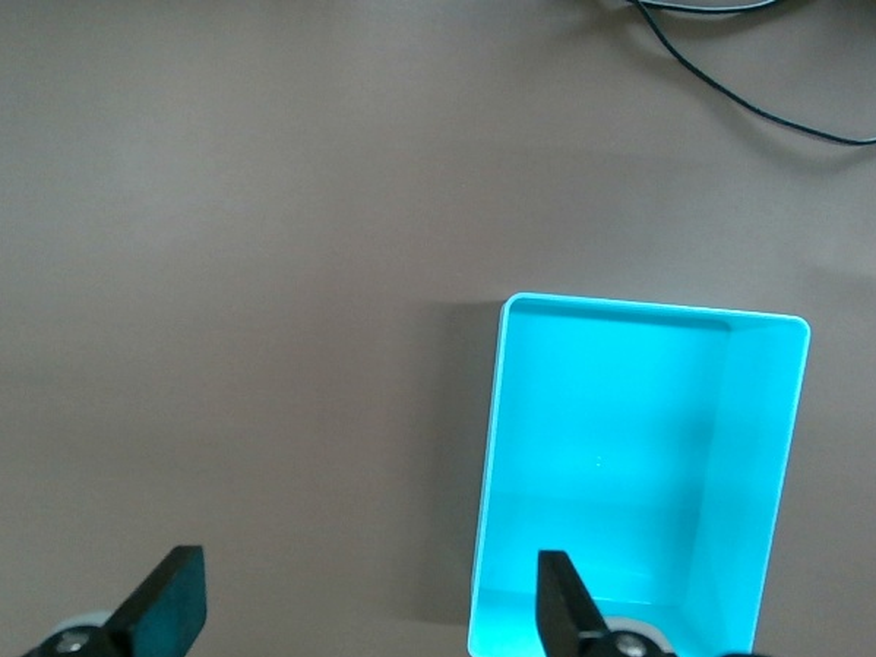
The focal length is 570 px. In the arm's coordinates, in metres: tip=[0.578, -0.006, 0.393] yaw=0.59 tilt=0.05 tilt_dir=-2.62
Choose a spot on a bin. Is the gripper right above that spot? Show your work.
Bin: pixel (761, 483)
Going straight down, the gripper lands at: (418, 369)
Gap right in the picture: about 0.294 m
Gap up in the picture: about -0.091 m
Picture right, in the arm's axes = (cos(yaw), sin(yaw)) = (cos(0.59), sin(0.59)) = (0.831, 0.556)
Picture up, in the arm's axes = (-sin(yaw), cos(yaw)) = (-0.556, 0.831)
Move = gap right * picture right + gap up * picture up = 0.294 * (0.831, 0.556) + (-0.091) * (-0.556, 0.831) = (0.295, 0.088) m
New position = tip + move = (0.578, -0.006) + (0.295, 0.088) = (0.873, 0.082) m
Length of the move = sqrt(0.295^2 + 0.088^2) = 0.308 m
Lined up (within 0.02 m)? 0.308 >= 0.02, so no
